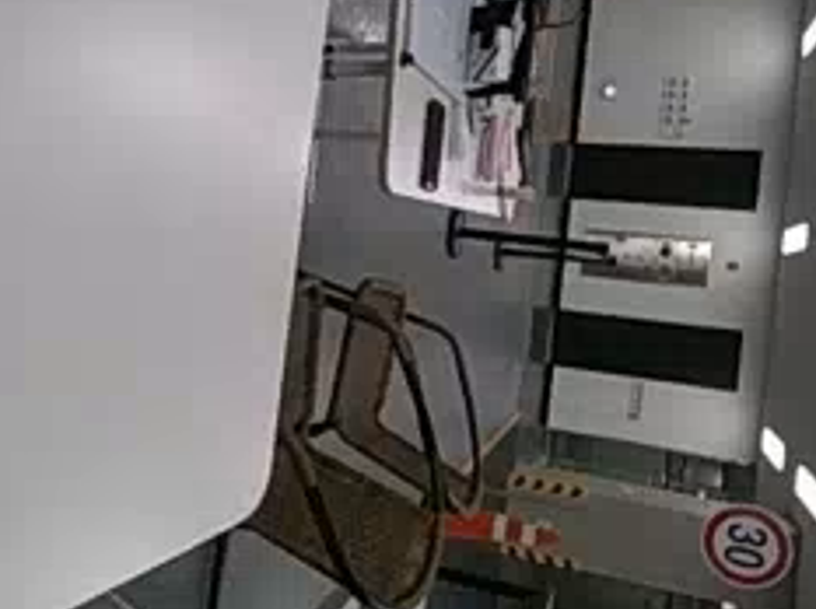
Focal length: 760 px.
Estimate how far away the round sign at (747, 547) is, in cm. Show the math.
Actual size ≈ 42.9 cm
Opposite edges: (707, 555), (789, 539)
Size in pixels = √((789 − 707)² + (555 − 539)²) = 84 px
Depth = focal length × actual size / size in pixels = 760 × 42.9 / 84 = 388.1 cm
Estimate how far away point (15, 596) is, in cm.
36.5
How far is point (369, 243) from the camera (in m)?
3.31
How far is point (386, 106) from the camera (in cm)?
116.9
